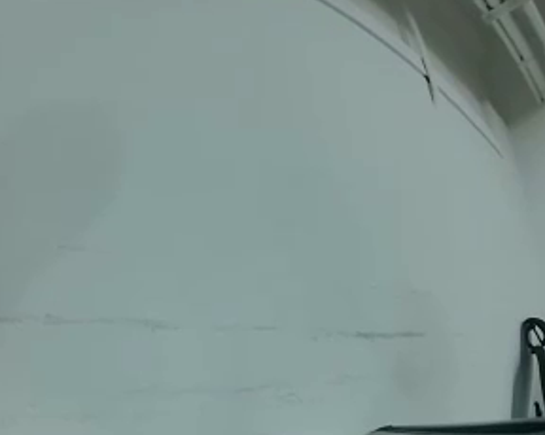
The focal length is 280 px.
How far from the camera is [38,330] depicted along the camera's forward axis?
0.288 meters

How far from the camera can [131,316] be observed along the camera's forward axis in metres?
0.359

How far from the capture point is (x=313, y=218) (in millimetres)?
593

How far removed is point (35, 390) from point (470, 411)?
4.177 ft

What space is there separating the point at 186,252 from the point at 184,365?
17.8cm

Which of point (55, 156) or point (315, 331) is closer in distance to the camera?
point (55, 156)

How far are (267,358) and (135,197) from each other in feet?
1.127

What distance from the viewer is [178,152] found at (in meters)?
0.484

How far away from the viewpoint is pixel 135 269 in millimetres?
385

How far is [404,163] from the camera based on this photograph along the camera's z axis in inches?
33.76

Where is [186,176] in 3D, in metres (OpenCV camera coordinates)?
(-0.141, -0.071, 0.476)

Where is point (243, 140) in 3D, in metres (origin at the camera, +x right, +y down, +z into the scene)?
(-0.054, -0.147, 0.561)

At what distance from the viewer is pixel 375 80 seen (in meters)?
0.926

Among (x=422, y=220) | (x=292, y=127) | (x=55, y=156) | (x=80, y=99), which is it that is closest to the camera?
(x=55, y=156)

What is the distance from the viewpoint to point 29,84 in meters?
0.387

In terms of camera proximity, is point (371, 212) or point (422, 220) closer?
point (371, 212)

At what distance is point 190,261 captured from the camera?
43.2 cm

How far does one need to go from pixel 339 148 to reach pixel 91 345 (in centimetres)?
65.4

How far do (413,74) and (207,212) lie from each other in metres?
1.119

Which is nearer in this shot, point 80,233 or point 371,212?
point 80,233

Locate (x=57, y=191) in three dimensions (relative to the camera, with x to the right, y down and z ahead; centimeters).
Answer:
(-30.5, -5.5, 36.2)

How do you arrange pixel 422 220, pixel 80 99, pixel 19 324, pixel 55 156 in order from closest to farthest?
pixel 19 324
pixel 55 156
pixel 80 99
pixel 422 220

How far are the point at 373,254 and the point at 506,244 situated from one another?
1.132 meters
